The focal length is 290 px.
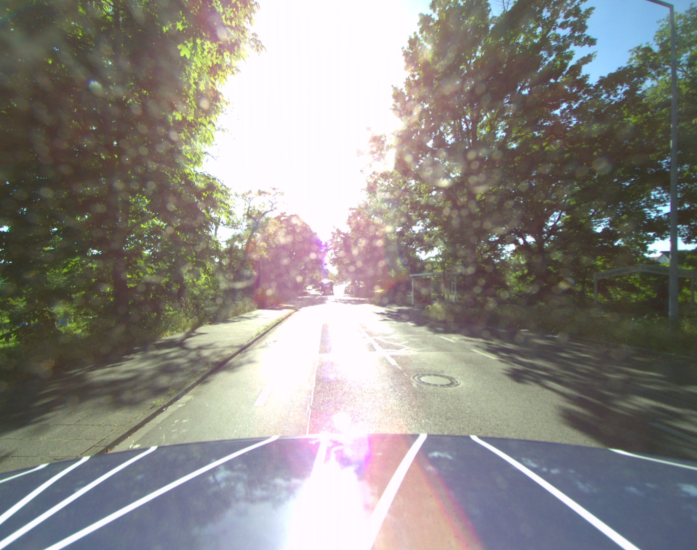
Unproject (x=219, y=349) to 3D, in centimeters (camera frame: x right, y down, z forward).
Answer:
(-356, 203, 743)

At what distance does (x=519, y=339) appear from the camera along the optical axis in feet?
30.6

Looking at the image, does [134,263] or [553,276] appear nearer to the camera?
[134,263]

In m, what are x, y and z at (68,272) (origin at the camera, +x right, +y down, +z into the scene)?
(-9.63, -0.09, 9.10)

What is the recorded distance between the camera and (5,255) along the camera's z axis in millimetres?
6809

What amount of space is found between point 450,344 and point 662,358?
13.6 feet

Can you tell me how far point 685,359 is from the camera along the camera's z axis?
20.1 ft

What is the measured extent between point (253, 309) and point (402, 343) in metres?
13.0

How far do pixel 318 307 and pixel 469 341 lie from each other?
16.0m

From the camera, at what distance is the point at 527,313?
38.2 ft

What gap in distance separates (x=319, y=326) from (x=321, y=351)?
4599 millimetres

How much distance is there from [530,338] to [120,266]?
13.2 metres

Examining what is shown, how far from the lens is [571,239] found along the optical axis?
17590mm

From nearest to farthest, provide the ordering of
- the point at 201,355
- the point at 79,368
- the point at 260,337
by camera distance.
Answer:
the point at 79,368
the point at 201,355
the point at 260,337

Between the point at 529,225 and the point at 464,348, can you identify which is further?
the point at 529,225

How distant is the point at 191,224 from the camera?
7.67 meters

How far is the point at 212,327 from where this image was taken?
11.3 m

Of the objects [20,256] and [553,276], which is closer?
[20,256]

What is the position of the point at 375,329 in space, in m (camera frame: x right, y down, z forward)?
(1.00, 2.15, 11.30)

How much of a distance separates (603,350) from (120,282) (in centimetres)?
1375

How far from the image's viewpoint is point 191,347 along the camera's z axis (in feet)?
24.8

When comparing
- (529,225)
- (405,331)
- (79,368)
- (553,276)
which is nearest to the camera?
(79,368)

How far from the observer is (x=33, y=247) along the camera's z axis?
6.36 m
